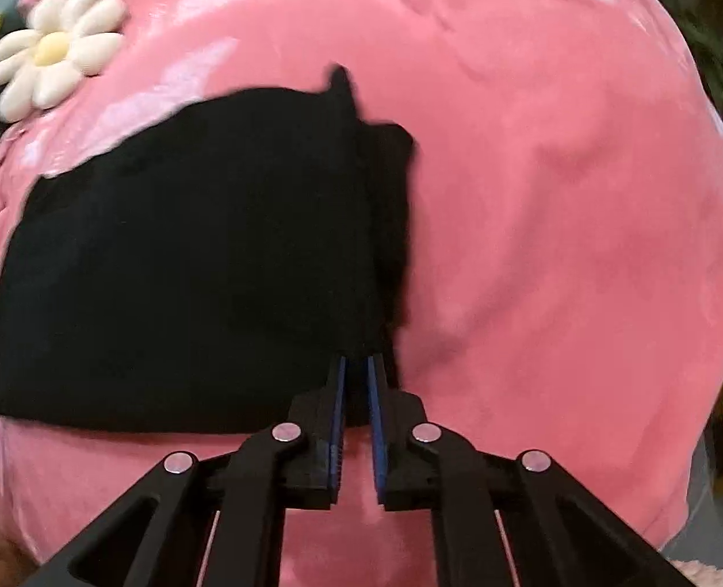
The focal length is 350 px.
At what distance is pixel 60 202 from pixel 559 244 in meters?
0.421

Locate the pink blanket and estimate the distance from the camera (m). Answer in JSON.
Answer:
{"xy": [557, 244], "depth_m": 0.188}

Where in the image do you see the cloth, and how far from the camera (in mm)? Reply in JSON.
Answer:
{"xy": [194, 271], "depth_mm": 181}

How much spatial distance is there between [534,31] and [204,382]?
40.2cm

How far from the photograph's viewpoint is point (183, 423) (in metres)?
0.163

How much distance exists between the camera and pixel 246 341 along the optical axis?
16.8 centimetres

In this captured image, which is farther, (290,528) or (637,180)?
(637,180)

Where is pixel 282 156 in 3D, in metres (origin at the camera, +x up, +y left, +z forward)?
(0.082, 0.047, 0.198)

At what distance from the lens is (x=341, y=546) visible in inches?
5.61

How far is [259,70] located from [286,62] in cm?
3.0

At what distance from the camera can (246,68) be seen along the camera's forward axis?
0.313 meters

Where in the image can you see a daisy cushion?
[54,50]

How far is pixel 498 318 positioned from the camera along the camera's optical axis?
0.582ft

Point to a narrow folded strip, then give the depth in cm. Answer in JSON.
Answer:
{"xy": [390, 219], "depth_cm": 19.9}

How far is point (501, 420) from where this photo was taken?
0.520ft

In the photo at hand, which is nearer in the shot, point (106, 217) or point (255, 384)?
point (255, 384)

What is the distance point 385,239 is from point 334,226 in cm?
3.1

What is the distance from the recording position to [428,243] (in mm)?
201

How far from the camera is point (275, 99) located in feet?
0.727

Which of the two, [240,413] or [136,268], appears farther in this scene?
[136,268]

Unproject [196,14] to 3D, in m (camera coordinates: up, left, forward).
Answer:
(0.638, 0.379, 0.561)
